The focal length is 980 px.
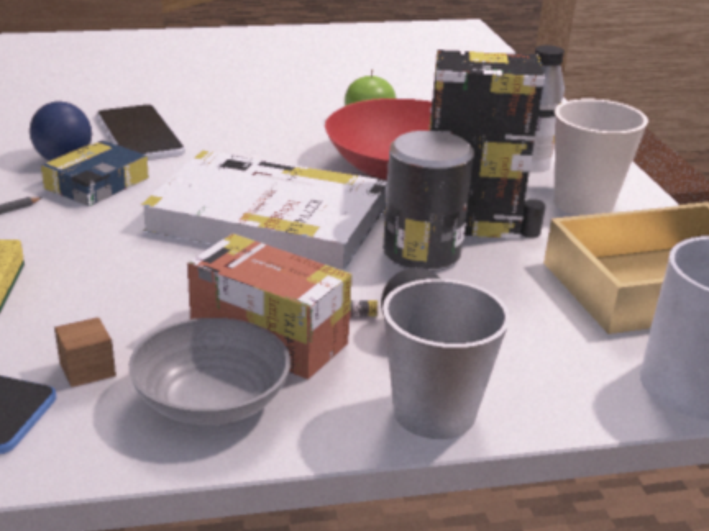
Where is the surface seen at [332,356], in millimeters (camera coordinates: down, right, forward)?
(72, -18, 777)

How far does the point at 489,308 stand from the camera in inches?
27.67

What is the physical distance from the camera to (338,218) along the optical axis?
92.7cm

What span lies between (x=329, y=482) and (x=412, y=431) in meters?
0.076

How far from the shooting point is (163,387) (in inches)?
28.53

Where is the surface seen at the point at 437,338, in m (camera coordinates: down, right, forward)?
(0.055, 0.062, 0.732)

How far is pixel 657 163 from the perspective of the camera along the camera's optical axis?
7.739ft

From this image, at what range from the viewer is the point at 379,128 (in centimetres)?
114.8

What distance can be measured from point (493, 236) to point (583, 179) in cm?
11.0

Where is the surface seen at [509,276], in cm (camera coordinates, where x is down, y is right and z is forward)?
(1.0, 14.1, 90.5)

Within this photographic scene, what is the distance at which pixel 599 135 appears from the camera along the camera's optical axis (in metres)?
0.959

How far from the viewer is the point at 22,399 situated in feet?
2.305

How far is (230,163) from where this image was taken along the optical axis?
102.6 centimetres

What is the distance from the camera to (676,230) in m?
0.950
